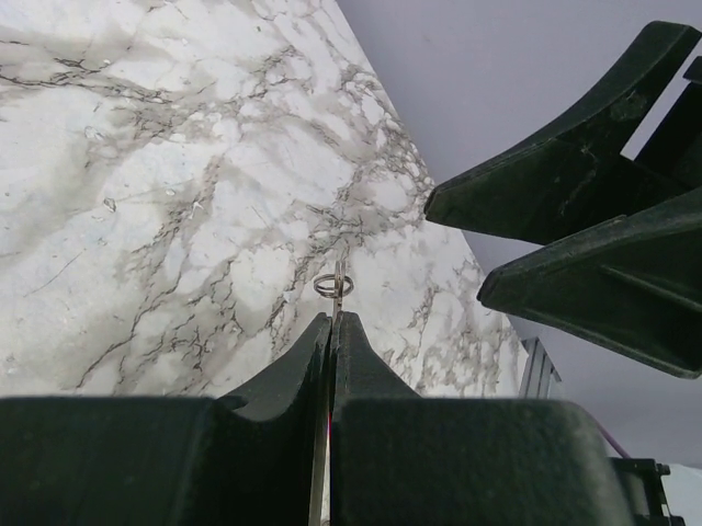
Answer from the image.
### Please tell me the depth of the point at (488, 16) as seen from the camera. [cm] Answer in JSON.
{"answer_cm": 55.1}

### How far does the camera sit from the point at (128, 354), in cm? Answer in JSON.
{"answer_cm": 22.5}

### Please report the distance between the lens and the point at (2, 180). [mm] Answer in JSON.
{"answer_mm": 208}

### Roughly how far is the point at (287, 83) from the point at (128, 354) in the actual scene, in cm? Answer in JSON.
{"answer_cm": 31.1}

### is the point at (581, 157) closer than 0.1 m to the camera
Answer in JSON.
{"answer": false}

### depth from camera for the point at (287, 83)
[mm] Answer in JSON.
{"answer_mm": 428}

